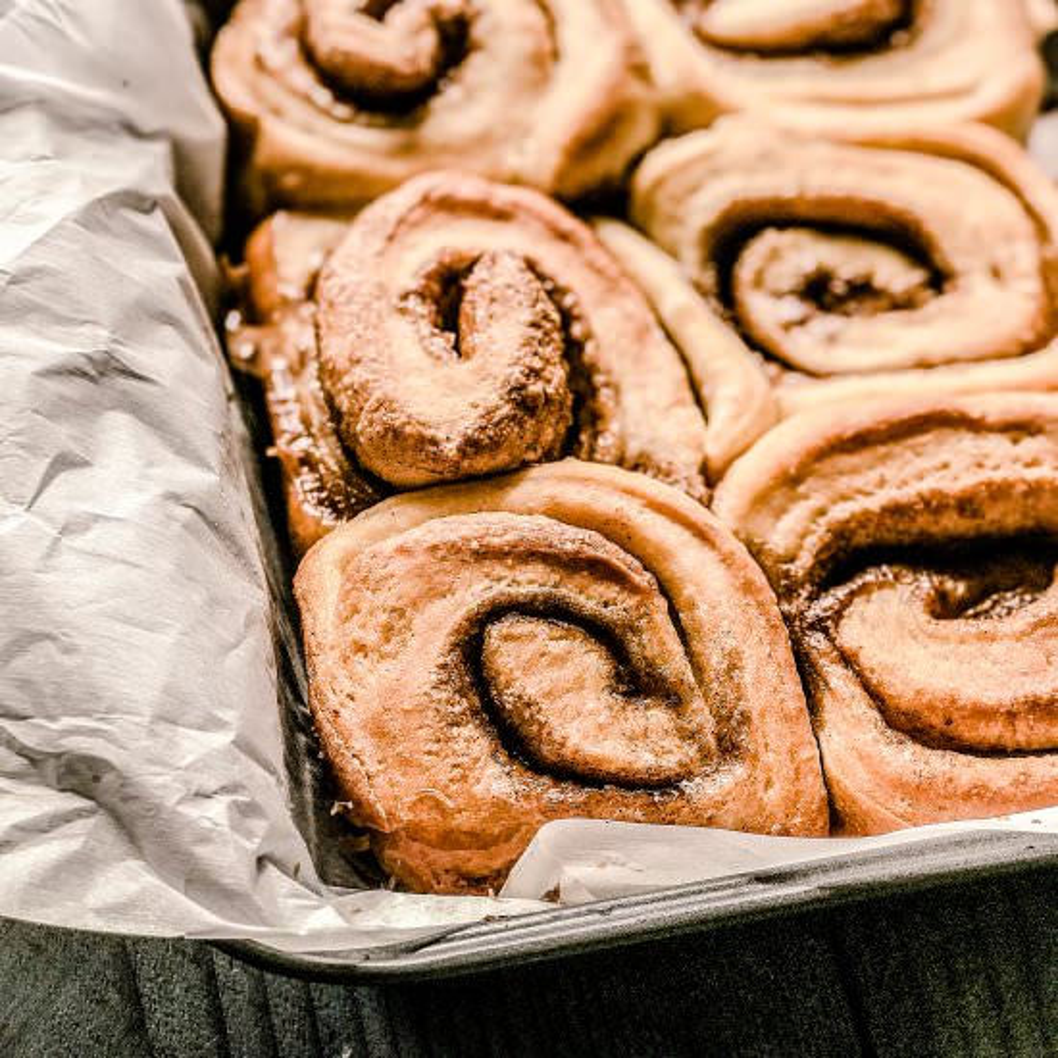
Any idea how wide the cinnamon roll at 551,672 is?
8.3 centimeters, roughly.
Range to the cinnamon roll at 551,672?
Approximately 30.8 centimeters.
